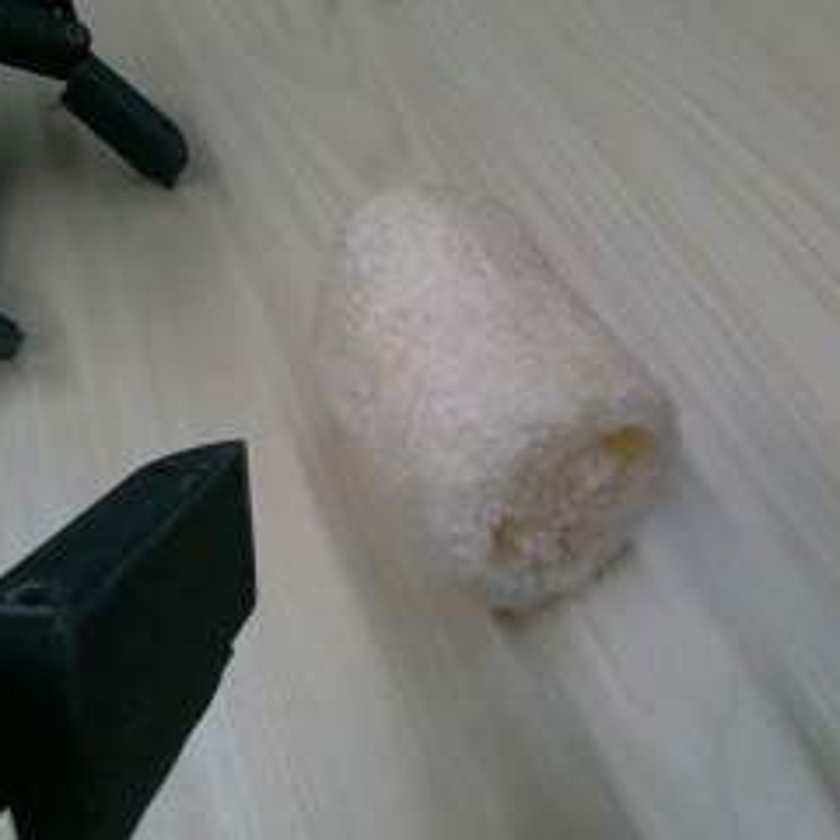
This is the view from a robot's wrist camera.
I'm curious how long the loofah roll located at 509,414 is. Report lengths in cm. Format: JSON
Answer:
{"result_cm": 9.7}
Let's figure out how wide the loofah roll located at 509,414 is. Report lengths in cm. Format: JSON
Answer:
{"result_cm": 5.8}
